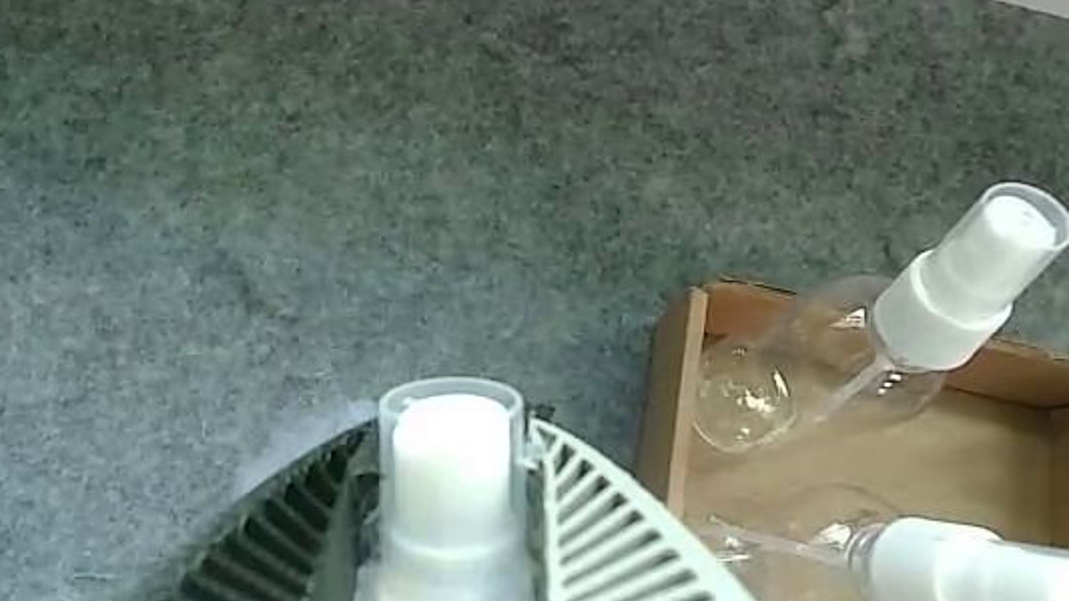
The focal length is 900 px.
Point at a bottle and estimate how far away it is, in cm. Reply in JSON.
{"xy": [865, 345], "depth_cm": 21.9}
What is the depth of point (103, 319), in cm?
29.8
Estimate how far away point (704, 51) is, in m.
0.345
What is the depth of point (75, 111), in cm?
31.6
